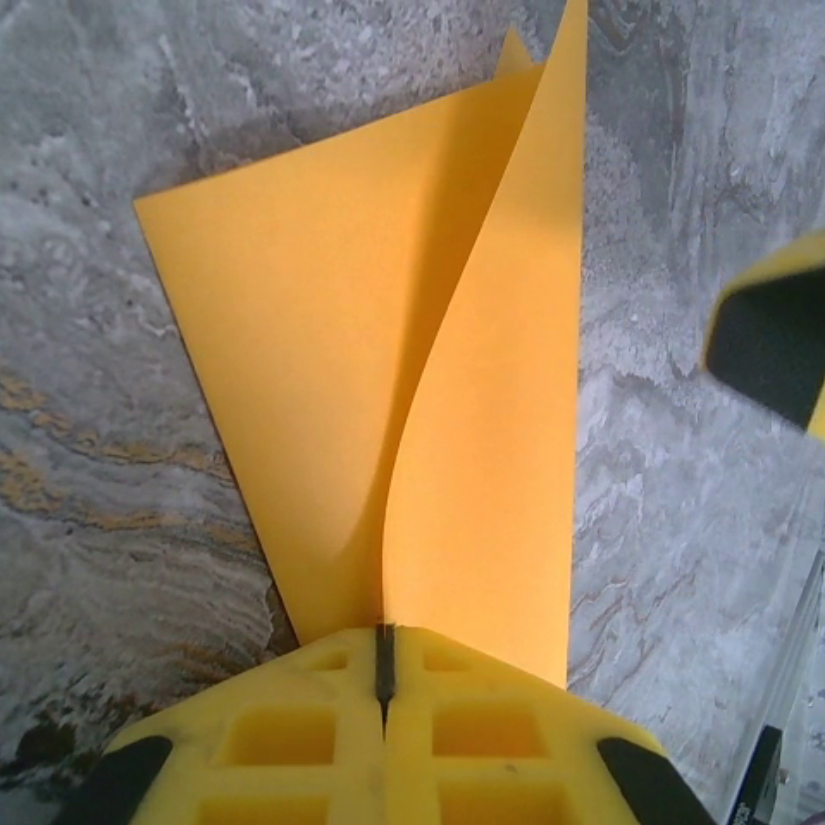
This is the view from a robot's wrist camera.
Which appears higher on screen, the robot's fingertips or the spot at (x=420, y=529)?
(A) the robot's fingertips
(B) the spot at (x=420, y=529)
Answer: (B) the spot at (x=420, y=529)
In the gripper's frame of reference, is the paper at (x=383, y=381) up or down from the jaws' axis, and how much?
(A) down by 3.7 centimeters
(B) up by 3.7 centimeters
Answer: (B) up by 3.7 centimeters
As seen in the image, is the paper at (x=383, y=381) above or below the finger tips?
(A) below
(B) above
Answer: (B) above
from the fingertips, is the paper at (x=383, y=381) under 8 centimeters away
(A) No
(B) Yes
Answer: (B) Yes
